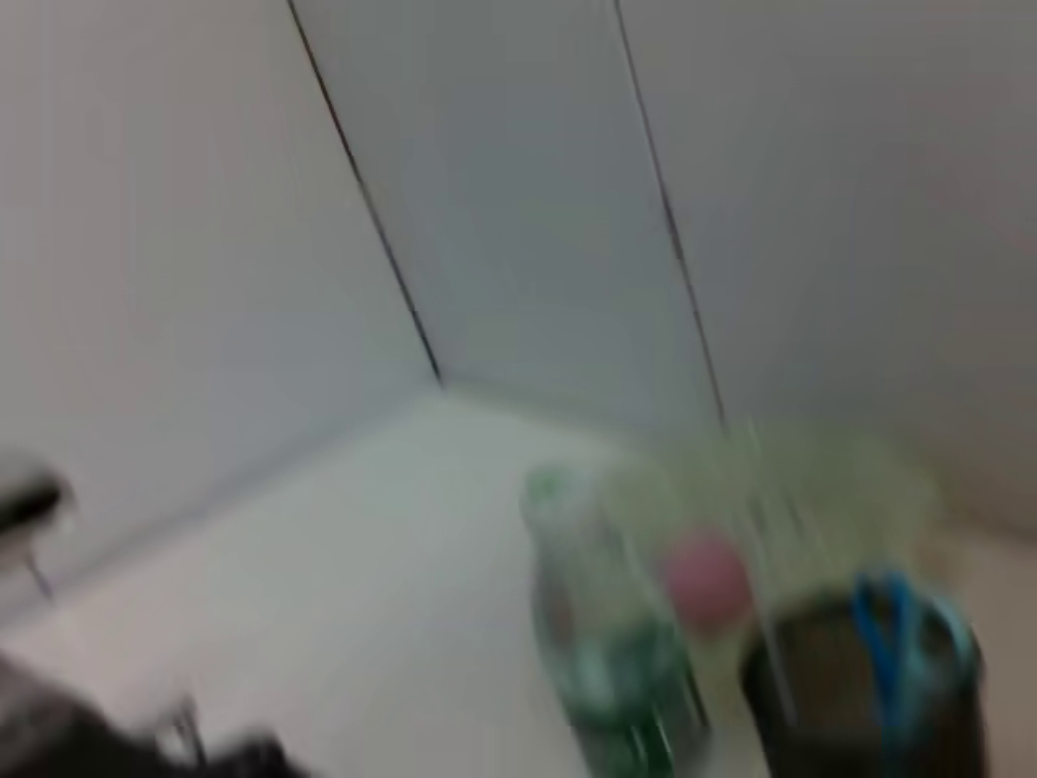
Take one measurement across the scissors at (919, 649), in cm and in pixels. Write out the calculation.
Real size ≈ 3.4 cm
Endpoints: (873, 661), (970, 637)
Size in pixels = sqrt((970 - 873)^2 + (661 - 637)^2) = 100 px
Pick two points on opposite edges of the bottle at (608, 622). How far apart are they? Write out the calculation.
Real size ≈ 5.6 cm
Endpoints: (540, 652), (665, 598)
Size in pixels = sqrt((665 - 540)^2 + (652 - 598)^2) = 136 px
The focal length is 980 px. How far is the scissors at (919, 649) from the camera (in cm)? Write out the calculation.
Distance from the camera = focal length * real size / size in pixels = 980 * 3.4 / 100 = 33.3 cm
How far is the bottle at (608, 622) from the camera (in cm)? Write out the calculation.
Distance from the camera = focal length * real size / size in pixels = 980 * 5.6 / 136 = 40.4 cm
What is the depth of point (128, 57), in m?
0.772
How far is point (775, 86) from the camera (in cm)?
49.5
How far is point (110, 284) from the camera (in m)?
0.796
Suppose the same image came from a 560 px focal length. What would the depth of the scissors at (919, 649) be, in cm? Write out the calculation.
Distance from the camera = focal length * real size / size in pixels = 560 * 3.4 / 100 = 19.0 cm
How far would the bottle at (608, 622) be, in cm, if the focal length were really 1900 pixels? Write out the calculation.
Distance from the camera = focal length * real size / size in pixels = 1900 * 5.6 / 136 = 78.2 cm
